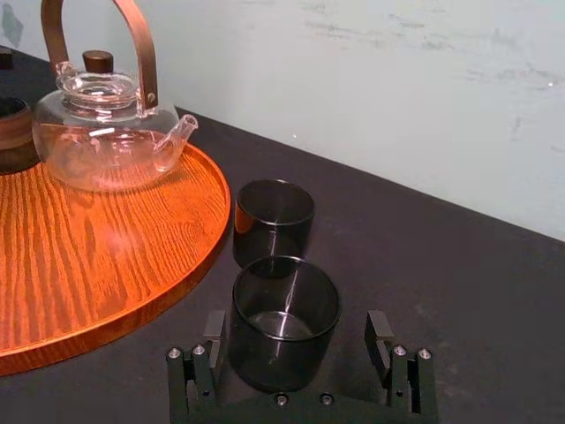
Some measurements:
how far is it pixel <56, 267> to pixel <223, 195>
(Unit: inches) -> Approx. 6 inches
Camera distance of pixel <56, 267>? (Unit: inches) -> Approx. 11 inches
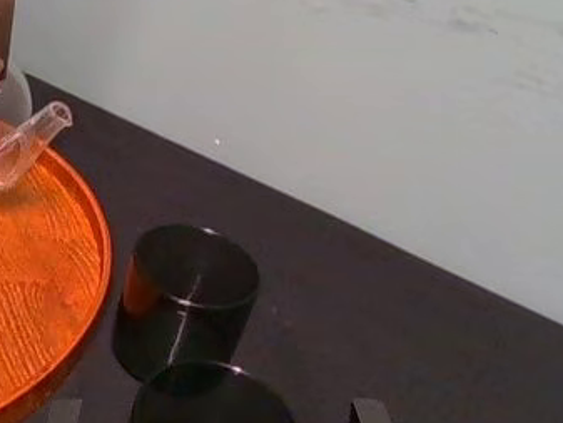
how far is it pixel <512, 183> to pixel <341, 5>
(Unit: inches) -> Approx. 7 inches
Camera distance of pixel <512, 183>? (Unit: inches) -> Approx. 19 inches
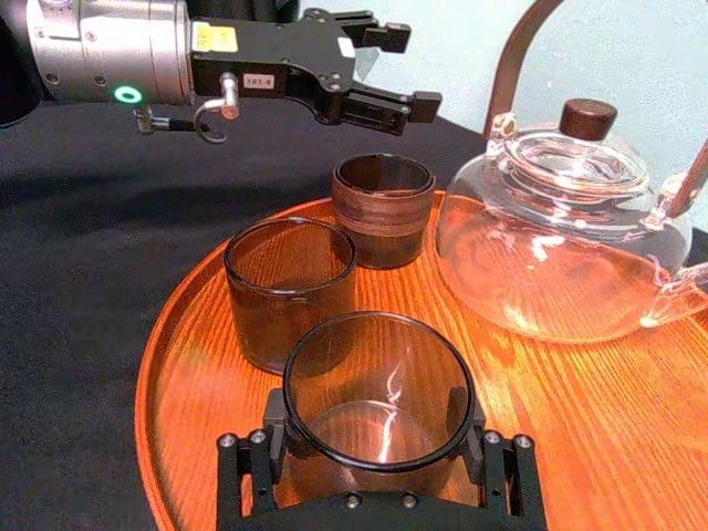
how far is it the yellow sticker located at <216, 37> to pixel <294, 514>
(Unit: inches) -> Approx. 10 inches
Camera distance of the small white label located at <257, 80>? (Unit: inches) -> Approx. 11 inches
